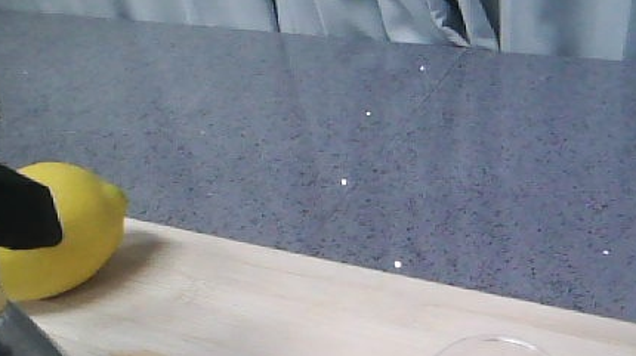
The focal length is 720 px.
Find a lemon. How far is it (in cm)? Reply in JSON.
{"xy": [89, 203], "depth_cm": 38.7}
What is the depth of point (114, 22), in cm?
82.2
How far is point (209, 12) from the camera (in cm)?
76.1
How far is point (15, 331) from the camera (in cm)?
23.8
